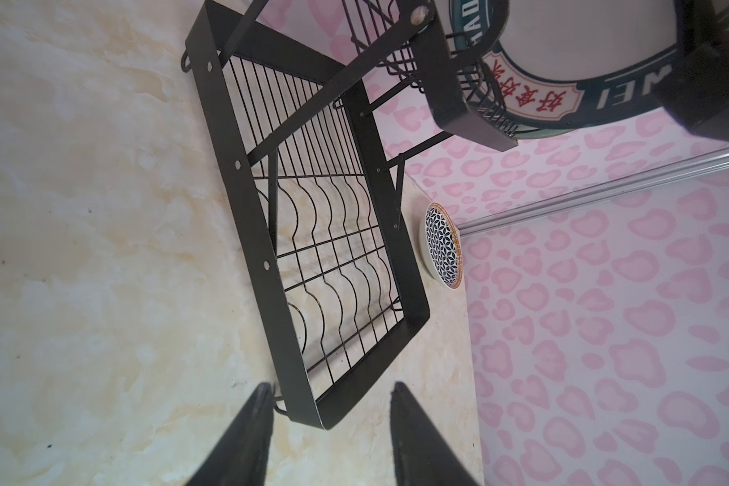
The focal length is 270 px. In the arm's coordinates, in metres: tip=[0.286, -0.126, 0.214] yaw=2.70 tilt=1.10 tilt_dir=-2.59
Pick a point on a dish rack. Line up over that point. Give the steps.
Dish rack: at (246, 202)
Spot straight below the gripper: (153, 373)
Gap right in the picture ~ 0.035 m
Gap up in the picture ~ 0.143 m
Picture right, in the arm's axes = (cos(yaw), sin(yaw)) = (cos(2.70), sin(2.70)) = (-0.904, 0.427)
Picture up, in the arm's axes = (-sin(yaw), cos(yaw)) = (-0.427, -0.904)
Move = gap right * picture right + gap up * picture up = 0.035 * (-0.904, 0.427) + 0.143 * (-0.427, -0.904) = (-0.093, -0.114) m
New position = tip + move = (0.286, -0.126) + (-0.093, -0.114) = (0.193, -0.240) m
Length of the move = sqrt((-0.093)**2 + (-0.114)**2) = 0.147 m
Lined up before the move (within 0.02 m)? 0.147 >= 0.02, so no
